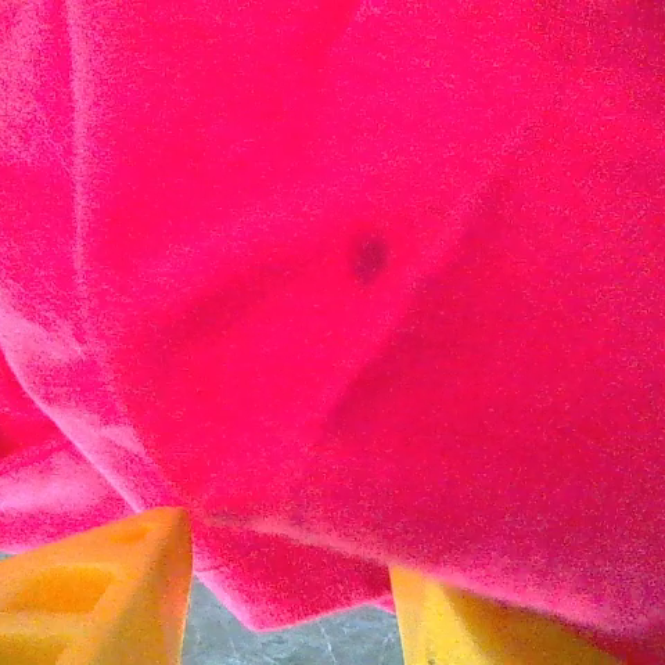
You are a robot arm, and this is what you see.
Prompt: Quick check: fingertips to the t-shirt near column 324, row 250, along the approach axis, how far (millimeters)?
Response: 31 mm

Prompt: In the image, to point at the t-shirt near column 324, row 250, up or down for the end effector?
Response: up

